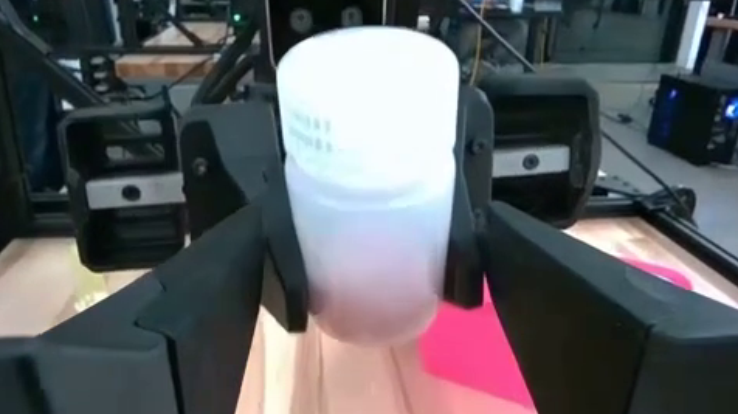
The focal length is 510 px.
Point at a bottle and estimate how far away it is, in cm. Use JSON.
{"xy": [368, 200], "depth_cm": 8.8}
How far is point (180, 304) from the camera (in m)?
0.066
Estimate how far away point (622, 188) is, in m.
0.639
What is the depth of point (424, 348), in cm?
38.7
